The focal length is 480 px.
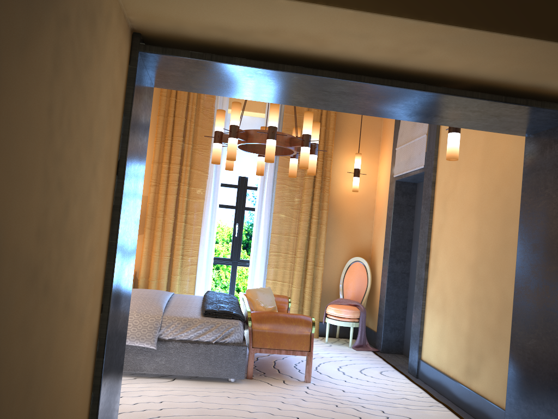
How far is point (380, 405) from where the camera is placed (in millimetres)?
3934

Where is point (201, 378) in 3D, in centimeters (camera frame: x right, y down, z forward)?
(-67, 138, 418)

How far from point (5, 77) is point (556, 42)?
207 cm

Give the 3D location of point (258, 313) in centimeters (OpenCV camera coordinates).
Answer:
(-18, 84, 431)

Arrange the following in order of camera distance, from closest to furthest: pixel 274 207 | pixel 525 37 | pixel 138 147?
pixel 525 37 < pixel 138 147 < pixel 274 207

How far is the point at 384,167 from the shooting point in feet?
21.8

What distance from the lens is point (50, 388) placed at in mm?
1642

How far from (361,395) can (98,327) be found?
2619mm

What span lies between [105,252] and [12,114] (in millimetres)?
1198

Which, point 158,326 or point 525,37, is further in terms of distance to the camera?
point 158,326

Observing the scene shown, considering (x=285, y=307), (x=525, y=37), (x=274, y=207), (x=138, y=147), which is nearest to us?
(x=525, y=37)

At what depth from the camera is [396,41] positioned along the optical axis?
2179 mm

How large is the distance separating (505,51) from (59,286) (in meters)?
2.08

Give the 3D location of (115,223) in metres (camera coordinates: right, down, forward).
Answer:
(-0.78, 0.02, 2.31)

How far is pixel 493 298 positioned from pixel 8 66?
145 inches

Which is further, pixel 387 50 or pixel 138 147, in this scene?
pixel 138 147

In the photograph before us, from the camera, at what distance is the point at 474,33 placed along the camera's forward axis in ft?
6.65

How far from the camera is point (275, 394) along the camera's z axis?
3.95 meters

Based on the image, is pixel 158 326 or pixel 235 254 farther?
pixel 235 254

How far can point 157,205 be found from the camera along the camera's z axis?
6.32m

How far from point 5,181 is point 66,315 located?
2.46 feet

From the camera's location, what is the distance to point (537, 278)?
2976 mm

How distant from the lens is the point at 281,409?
3.60m
